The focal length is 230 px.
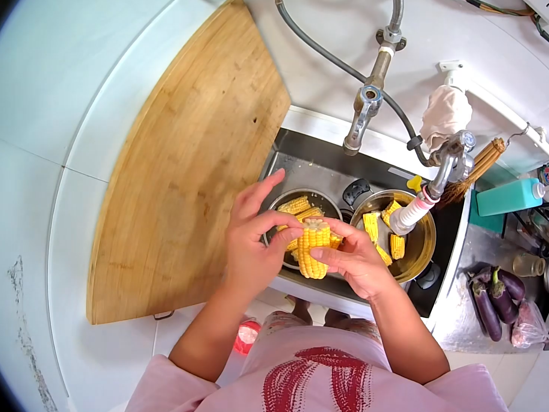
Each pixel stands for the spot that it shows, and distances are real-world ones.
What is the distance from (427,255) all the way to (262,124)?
1.845 feet

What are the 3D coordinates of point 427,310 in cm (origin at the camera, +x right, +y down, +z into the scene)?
(39.5, 28.7, 47.1)

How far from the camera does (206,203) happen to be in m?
0.427

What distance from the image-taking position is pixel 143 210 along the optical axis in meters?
0.297

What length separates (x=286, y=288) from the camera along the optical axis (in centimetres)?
54.0

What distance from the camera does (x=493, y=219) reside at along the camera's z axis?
45.0 cm

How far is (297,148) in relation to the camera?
2.535ft

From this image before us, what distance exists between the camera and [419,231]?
0.612 m

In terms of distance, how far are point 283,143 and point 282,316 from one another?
0.586 meters

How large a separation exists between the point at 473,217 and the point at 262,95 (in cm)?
64.2

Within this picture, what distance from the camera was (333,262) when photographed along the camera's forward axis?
0.254 metres

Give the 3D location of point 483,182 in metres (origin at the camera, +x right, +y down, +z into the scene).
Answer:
(0.620, -0.068, 0.478)

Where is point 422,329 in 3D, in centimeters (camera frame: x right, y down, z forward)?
(19.9, 17.8, 24.0)

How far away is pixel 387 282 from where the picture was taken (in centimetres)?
25.1

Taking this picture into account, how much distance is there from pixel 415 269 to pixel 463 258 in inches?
5.85

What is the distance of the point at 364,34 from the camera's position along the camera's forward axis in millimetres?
286

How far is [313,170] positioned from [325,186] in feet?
0.227
